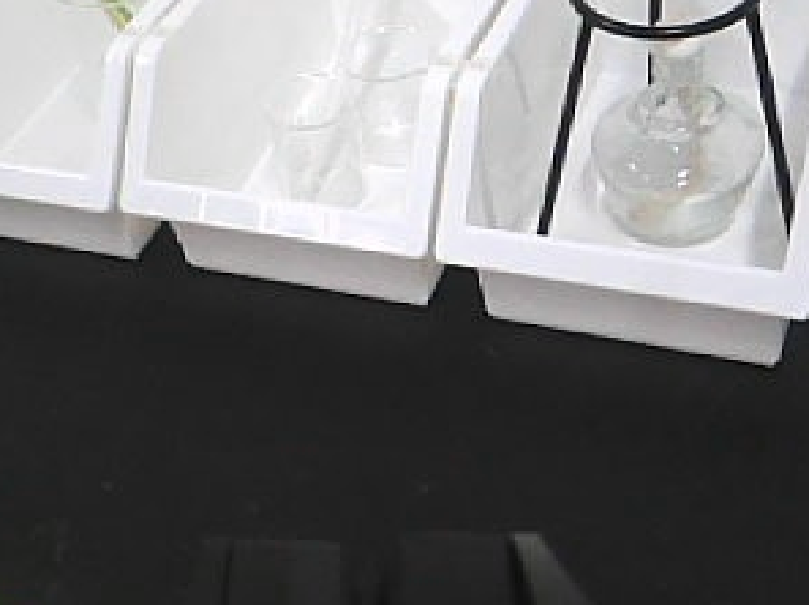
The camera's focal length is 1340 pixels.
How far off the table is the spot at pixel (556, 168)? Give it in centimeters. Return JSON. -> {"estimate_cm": 5.9}
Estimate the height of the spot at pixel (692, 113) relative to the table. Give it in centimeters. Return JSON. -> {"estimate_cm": 6.4}
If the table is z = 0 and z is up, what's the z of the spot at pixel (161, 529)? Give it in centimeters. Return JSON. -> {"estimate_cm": 0.0}
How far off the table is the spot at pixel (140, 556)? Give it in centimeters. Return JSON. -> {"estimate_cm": 0.0}
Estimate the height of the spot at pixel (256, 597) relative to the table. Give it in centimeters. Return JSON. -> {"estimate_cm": 35.4}
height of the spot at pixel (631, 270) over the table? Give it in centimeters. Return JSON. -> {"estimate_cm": 6.4}
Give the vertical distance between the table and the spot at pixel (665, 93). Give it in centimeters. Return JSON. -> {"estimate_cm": 7.8}
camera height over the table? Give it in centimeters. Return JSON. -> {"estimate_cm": 43.8}
